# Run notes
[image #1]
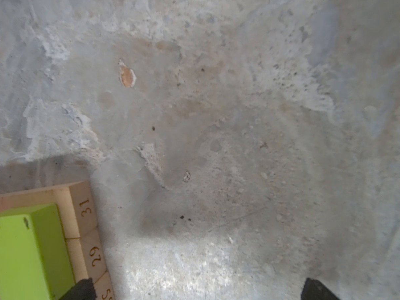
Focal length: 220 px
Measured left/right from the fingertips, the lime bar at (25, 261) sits 0.076 metres left.
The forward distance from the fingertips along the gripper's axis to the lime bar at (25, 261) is 0.010 metres.
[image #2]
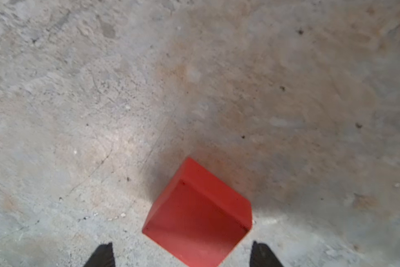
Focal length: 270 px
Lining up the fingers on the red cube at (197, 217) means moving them 0.007 metres right and 0.010 metres up.
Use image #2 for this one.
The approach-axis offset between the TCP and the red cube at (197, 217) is 0.009 metres.
